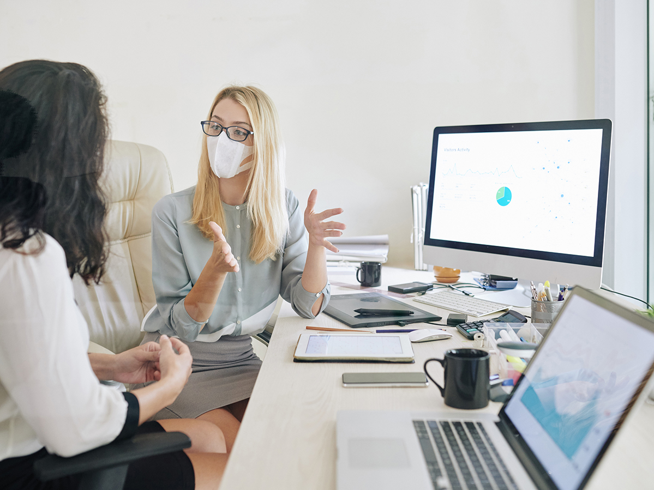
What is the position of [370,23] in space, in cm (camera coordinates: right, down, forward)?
(14, -74, 159)

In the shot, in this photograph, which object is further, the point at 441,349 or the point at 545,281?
the point at 545,281

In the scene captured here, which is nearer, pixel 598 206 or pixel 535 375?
pixel 535 375

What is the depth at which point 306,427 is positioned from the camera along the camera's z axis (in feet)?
2.23

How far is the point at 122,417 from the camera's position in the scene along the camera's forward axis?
62 cm

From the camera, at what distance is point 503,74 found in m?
1.79

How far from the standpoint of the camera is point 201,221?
0.96m

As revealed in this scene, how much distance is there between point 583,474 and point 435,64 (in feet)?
5.01

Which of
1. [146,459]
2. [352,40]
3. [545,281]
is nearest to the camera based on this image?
[146,459]

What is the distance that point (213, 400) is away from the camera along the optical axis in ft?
2.98

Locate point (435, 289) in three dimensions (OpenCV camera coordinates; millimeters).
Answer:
(365, 149, 1595)

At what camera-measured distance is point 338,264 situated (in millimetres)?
1776

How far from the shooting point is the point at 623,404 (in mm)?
496

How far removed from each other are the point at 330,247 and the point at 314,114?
1.35 feet

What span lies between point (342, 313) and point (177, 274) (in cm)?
47

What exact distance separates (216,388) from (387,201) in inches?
38.7

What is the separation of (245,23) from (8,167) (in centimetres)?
82

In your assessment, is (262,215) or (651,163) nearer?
(262,215)

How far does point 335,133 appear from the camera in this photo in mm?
1504

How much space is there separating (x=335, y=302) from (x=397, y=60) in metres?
0.91

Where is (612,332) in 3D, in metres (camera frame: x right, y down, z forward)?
(0.35, 0.11, 0.57)

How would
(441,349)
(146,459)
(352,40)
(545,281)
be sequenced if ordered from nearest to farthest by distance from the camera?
(146,459) → (441,349) → (545,281) → (352,40)

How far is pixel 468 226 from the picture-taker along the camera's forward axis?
1411mm
